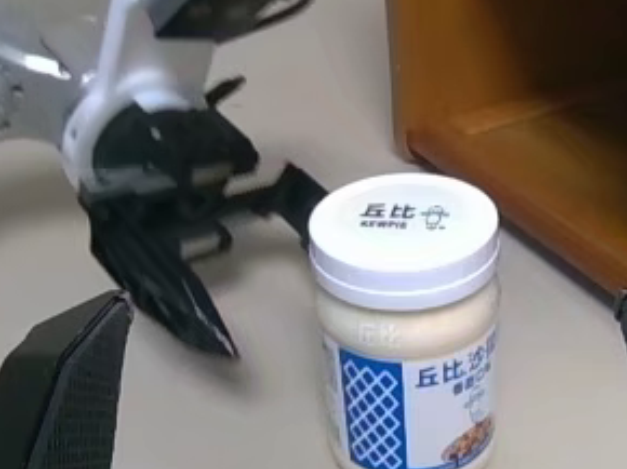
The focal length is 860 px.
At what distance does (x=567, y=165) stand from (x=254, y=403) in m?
0.186

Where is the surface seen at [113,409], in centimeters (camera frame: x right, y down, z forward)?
(-2.4, 2.1, 10.1)

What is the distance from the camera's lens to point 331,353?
0.835 ft

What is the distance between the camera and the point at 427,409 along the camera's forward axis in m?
0.249

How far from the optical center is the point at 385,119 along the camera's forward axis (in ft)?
1.647

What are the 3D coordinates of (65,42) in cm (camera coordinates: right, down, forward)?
(-10.6, -8.2, 36.7)

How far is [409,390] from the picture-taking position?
0.245 metres

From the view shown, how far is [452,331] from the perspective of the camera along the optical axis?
23.9cm

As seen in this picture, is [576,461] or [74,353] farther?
[576,461]

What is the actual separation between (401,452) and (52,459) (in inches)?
7.60

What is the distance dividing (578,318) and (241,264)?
0.151 m

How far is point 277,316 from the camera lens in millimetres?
356

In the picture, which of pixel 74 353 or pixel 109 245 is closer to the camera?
pixel 74 353

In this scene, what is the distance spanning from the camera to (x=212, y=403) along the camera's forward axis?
315 mm

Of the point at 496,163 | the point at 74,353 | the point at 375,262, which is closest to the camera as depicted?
the point at 74,353

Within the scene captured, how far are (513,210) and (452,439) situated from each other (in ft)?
0.482

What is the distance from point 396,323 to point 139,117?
14.5 centimetres

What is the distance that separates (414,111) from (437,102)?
0.013m

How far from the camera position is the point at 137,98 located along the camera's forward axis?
1.088 feet

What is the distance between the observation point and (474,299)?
0.238 metres

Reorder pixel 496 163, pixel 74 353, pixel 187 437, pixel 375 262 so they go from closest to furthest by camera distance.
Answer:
1. pixel 74 353
2. pixel 375 262
3. pixel 187 437
4. pixel 496 163

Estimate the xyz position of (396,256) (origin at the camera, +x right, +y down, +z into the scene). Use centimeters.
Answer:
(2.3, 0.6, 23.4)

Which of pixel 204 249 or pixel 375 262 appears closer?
pixel 375 262
